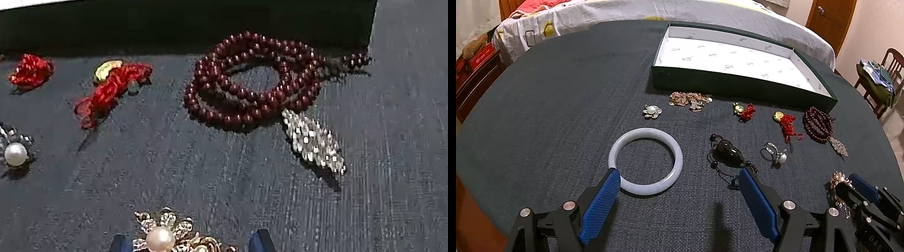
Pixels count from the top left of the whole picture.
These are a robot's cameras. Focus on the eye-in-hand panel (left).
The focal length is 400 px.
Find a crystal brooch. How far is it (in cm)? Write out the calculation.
Position in the image: (316, 141)
Edge pixels: (302, 161), (323, 126)
Apparent size = √((323 - 302)² + (161 - 126)²) = 41 px
Real size ≈ 1.7 cm
Distance = focal length × real size / apparent size = 400 × 1.7 / 41 = 16.6 cm
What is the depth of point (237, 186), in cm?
16.1
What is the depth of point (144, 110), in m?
0.200
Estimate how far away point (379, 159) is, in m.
0.161
